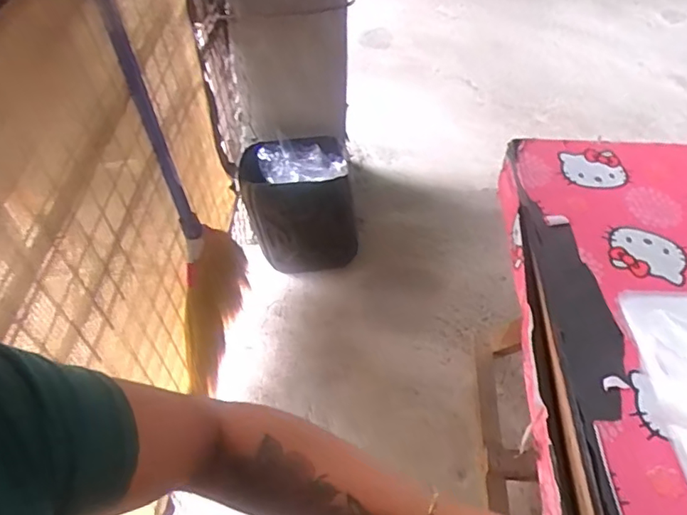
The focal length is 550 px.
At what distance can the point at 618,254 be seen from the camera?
607mm

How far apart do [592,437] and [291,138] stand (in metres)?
1.256

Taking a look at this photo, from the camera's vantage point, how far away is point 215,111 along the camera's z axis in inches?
52.08

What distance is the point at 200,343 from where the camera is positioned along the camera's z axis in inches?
48.08

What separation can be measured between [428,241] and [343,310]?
0.383 m

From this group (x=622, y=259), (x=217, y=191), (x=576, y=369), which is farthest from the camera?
(x=217, y=191)

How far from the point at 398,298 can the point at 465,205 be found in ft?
1.507

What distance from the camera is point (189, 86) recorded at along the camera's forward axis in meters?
1.129

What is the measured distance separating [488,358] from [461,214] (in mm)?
762

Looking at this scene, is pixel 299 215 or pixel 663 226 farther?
pixel 299 215

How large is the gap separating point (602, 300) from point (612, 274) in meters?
0.043

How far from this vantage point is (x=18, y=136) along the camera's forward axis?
606 mm

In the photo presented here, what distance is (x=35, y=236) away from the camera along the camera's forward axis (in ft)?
2.110

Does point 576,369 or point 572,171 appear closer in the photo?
point 576,369

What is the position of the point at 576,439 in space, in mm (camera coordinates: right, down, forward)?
(202, 157, 477)

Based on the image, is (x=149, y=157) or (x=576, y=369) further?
(x=149, y=157)

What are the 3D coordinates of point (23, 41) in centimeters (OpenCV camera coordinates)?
(-34.3, -23.1, 59.1)

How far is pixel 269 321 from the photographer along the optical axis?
1.624 m

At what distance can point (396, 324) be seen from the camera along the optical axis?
1.635 meters

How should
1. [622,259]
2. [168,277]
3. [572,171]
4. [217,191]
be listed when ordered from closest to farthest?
[622,259], [572,171], [168,277], [217,191]

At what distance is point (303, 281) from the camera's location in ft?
5.647

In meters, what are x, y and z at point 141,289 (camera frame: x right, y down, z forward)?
(-0.351, 0.055, 0.958)

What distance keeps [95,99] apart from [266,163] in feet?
2.682
